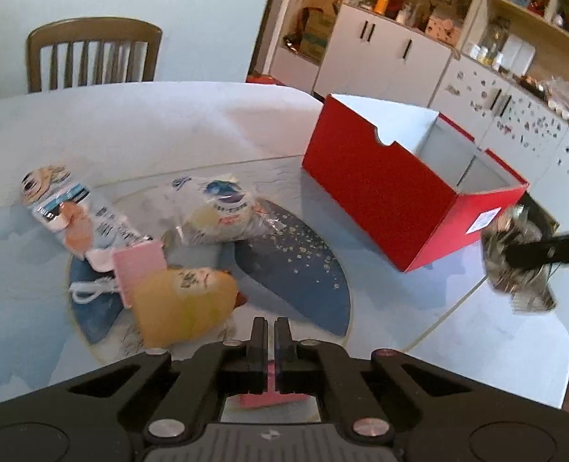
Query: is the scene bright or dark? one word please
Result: bright
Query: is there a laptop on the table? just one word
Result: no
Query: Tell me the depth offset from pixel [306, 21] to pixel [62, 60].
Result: -69.5 inches
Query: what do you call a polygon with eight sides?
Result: an octagon
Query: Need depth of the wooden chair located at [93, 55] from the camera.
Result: 37.1 inches
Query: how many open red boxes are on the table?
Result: there is one open red box on the table.
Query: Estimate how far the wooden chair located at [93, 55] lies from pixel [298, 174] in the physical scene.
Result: 38.6 inches
